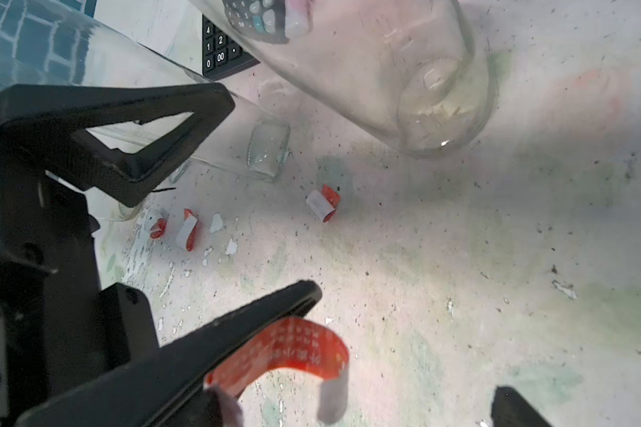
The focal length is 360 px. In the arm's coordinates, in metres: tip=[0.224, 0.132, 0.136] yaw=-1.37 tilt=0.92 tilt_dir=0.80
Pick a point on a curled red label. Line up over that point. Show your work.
Curled red label: at (289, 353)
Where the gripper would land: (488, 352)
Offset right in the image ≈ -0.024 m
Offset up in the image ≈ 0.010 m
Image right, in the arm's axes = (cos(yaw), sin(yaw)) = (cos(-1.37), sin(-1.37)) = (0.199, -0.980)
Image up, in the arm's axes = (-sin(yaw), cos(yaw)) = (0.980, 0.199)
Move = offset right × image right + offset up × image up = -0.024 × (0.199, -0.980) + 0.010 × (0.980, 0.199) = (0.005, 0.026) m
Goal = tip + move = (0.224, 0.132) + (0.005, 0.026) = (0.229, 0.158) m
Length of the move = √(0.005² + 0.026²) = 0.026 m
Already lined up (within 0.02 m)? 0.026 ≥ 0.02, so no
